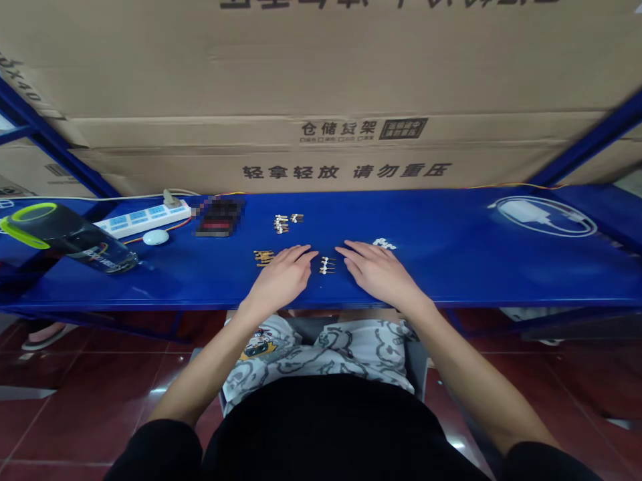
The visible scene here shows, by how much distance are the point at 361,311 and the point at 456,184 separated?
1.671 ft

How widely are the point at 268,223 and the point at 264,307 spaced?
10.76 inches

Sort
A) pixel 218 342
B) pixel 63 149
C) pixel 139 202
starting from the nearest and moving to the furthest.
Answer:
pixel 218 342
pixel 63 149
pixel 139 202

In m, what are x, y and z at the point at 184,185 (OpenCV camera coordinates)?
(-0.360, -0.193, 0.509)

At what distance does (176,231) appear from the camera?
43.0 cm

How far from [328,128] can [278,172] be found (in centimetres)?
16.2

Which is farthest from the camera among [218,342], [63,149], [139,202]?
[139,202]

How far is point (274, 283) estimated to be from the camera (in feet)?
1.03

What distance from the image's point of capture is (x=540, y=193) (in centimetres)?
64.0

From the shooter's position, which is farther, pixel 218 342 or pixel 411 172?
pixel 411 172

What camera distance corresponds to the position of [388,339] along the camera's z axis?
0.52 metres

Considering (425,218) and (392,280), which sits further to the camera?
(425,218)

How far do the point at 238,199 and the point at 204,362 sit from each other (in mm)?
460

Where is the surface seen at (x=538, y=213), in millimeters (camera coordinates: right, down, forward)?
(460, -76, 538)

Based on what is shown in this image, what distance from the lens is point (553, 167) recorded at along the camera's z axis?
0.61 metres

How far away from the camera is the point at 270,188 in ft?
1.81

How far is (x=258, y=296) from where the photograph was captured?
30.1cm

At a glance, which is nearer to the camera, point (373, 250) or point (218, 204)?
point (373, 250)

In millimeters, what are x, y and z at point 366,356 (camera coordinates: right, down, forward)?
(95, 340, 489)

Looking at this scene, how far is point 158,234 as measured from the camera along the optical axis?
41.2cm

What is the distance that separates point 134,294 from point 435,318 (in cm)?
51.9

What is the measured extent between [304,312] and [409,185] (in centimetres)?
74.4

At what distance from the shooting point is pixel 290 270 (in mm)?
329
